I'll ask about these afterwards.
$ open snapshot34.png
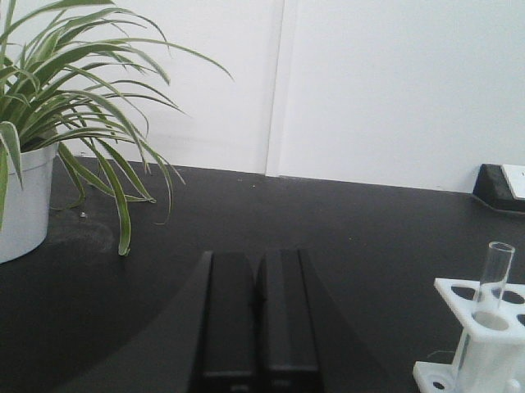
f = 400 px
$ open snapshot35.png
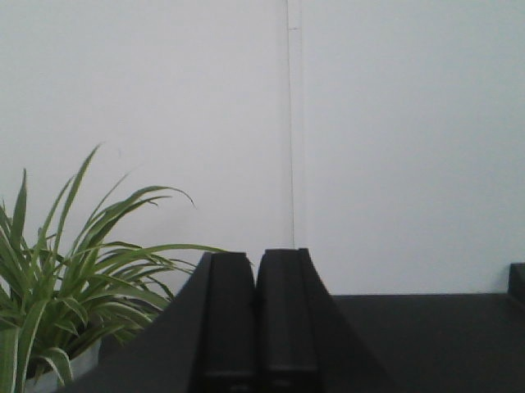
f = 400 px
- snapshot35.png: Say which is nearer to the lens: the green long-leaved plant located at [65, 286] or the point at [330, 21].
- The green long-leaved plant located at [65, 286] is closer.
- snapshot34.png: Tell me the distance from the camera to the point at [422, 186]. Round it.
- 87 centimeters, roughly.
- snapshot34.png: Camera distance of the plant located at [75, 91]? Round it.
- About 45 centimeters.
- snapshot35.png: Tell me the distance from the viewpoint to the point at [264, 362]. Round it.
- Roughly 8 centimeters.
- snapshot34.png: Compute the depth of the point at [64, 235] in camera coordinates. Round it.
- About 53 centimeters from the camera.
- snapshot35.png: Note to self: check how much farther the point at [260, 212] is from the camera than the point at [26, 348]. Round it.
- About 47 centimeters.
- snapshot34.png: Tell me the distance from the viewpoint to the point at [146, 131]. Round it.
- Somewhere near 84 centimeters.
